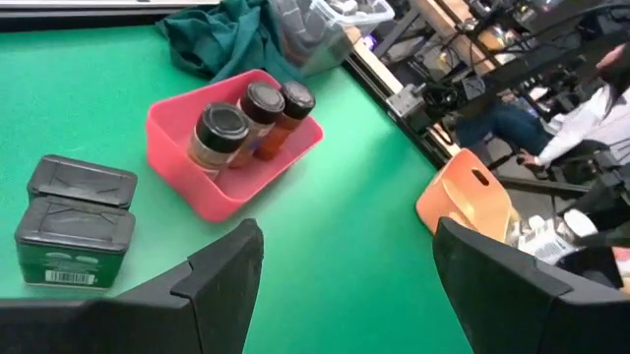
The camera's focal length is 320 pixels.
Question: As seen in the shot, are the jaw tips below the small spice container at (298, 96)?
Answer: Yep

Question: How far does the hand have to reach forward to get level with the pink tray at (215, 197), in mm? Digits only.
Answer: 178

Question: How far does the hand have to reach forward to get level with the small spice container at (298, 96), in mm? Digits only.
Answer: 278

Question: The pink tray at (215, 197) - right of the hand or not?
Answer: Nope

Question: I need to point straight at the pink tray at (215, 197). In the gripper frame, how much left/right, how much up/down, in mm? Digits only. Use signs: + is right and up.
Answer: [-107, -61]

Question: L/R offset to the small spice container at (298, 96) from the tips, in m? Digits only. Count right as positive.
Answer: -0.033

